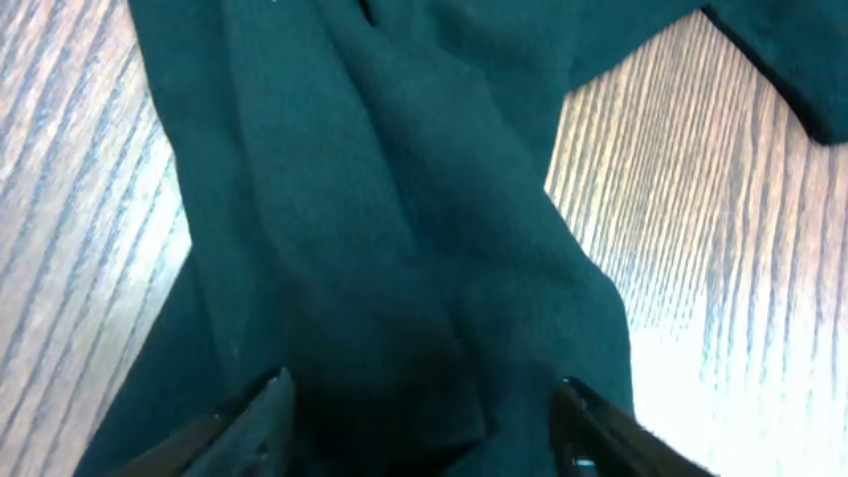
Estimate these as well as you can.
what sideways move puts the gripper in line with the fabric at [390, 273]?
0.01 meters to the left
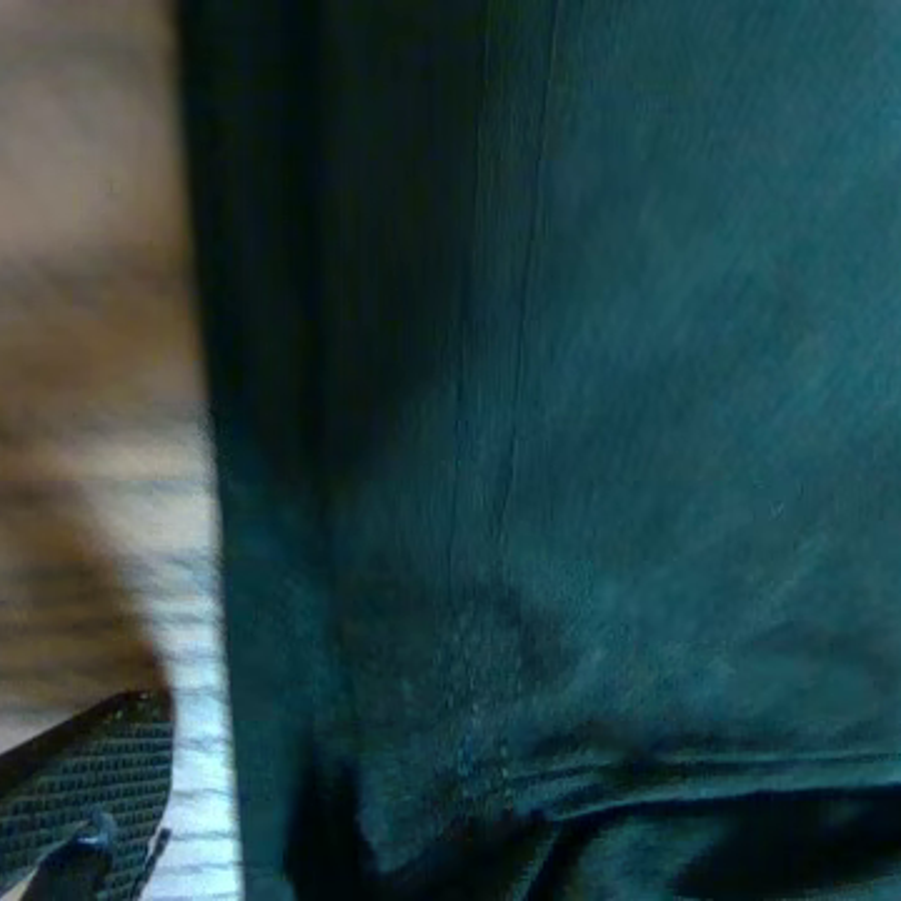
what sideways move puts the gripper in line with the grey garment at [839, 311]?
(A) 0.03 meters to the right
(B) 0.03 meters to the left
(A)
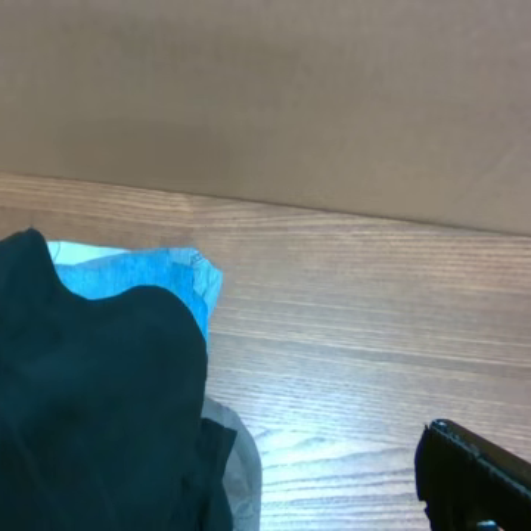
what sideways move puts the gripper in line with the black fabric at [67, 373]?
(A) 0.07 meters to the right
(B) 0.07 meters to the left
(B)
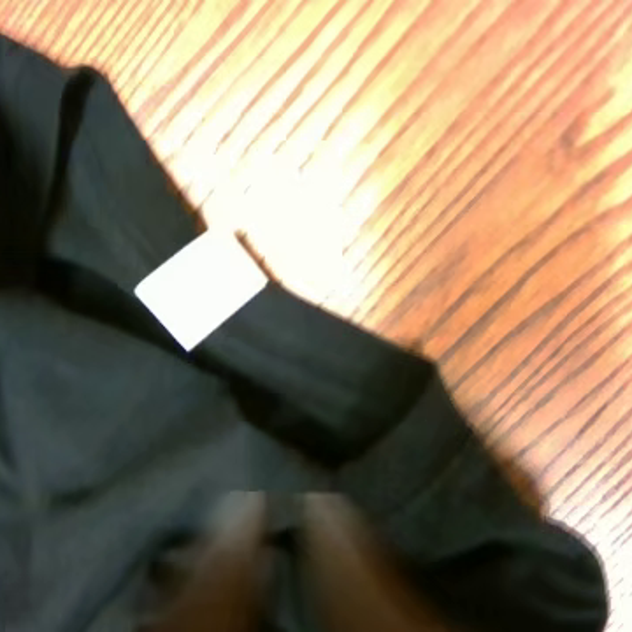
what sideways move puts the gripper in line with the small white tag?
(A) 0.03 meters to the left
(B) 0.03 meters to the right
(A)
